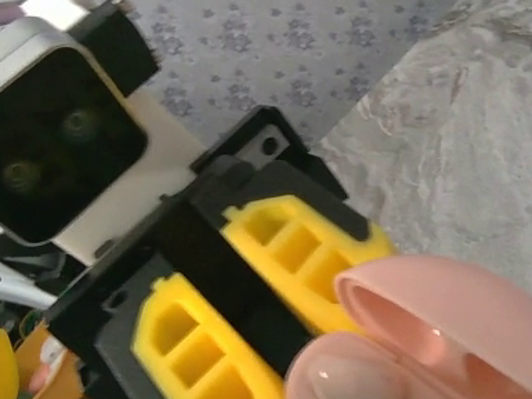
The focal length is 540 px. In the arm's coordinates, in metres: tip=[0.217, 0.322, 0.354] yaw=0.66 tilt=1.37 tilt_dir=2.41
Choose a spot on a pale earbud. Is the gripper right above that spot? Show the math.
Pale earbud: pixel (362, 392)
Going straight down, the gripper lands at: (312, 365)
Gap right in the picture ≈ 0.008 m
Gap up in the picture ≈ -0.006 m
Picture right, in the arm's axes = (cos(yaw), sin(yaw)) = (cos(0.66), sin(0.66)) = (0.790, 0.613)
Picture up, in the arm's axes = (-sin(yaw), cos(yaw)) = (-0.613, 0.790)
Move = gap right · picture right + gap up · picture up = 0.008 · (0.790, 0.613) + (-0.006) · (-0.613, 0.790) = (0.010, 0.000) m
Goal = tip + move = (0.217, 0.322) + (0.010, 0.000) = (0.227, 0.322) m
Length of the move = √(0.010² + 0.000²) = 0.010 m
Lined up (within 0.02 m)? 0.010 < 0.02, so yes
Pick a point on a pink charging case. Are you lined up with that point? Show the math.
Pink charging case: pixel (498, 377)
Going straight down, the gripper lands at: (312, 365)
Gap right in the picture ≈ 0.029 m
Gap up in the picture ≈ -0.008 m
Picture right, in the arm's axes = (cos(yaw), sin(yaw)) = (cos(0.66), sin(0.66)) = (0.790, 0.613)
Picture up, in the arm's axes = (-sin(yaw), cos(yaw)) = (-0.613, 0.790)
Move = gap right · picture right + gap up · picture up = 0.029 · (0.790, 0.613) + (-0.008) · (-0.613, 0.790) = (0.028, 0.011) m
Goal = tip + move = (0.217, 0.322) + (0.028, 0.011) = (0.245, 0.333) m
Length of the move = √(0.028² + 0.011²) = 0.030 m
Lined up (within 0.02 m)? 0.030 ≥ 0.02, so no
